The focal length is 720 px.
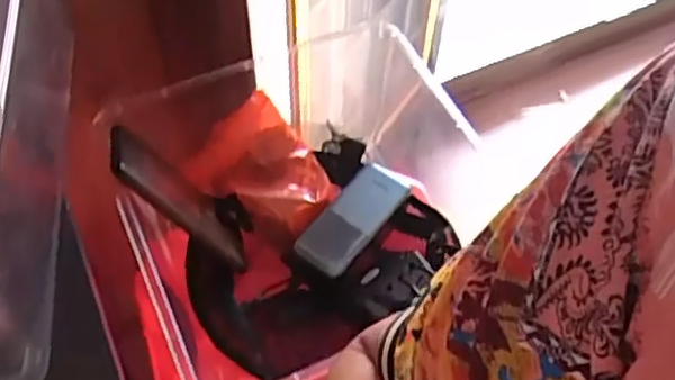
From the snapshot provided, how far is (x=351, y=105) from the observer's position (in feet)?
3.705

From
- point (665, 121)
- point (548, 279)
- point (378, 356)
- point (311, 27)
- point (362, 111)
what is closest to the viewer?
point (665, 121)

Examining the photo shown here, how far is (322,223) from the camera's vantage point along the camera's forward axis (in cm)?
64.8

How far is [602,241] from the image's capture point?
23.6 cm

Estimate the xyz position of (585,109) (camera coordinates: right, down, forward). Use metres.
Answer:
(0.506, -0.164, 1.474)

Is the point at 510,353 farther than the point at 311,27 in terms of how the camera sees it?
No

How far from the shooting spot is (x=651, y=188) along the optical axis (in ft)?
0.702

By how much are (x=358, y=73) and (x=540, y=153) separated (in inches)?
22.74

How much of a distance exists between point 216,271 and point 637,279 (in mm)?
472

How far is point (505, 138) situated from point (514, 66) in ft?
0.520

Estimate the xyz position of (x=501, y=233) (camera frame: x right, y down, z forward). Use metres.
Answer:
(0.066, 0.018, 0.292)

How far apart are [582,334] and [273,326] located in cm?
44.4

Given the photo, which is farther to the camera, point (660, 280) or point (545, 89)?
point (545, 89)

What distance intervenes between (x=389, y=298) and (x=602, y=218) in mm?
368

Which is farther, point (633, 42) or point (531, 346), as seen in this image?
point (633, 42)

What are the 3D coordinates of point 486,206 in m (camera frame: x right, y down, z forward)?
(0.308, 0.034, 1.495)

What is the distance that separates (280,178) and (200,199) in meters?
0.083

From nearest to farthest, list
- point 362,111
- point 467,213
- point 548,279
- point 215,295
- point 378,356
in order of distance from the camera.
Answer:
point 548,279
point 378,356
point 215,295
point 362,111
point 467,213

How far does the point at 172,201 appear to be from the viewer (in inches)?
24.87

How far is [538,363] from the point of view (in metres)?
0.262

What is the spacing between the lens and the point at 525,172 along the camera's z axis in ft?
4.852

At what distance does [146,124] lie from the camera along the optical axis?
0.652 m

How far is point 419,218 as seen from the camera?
735 millimetres
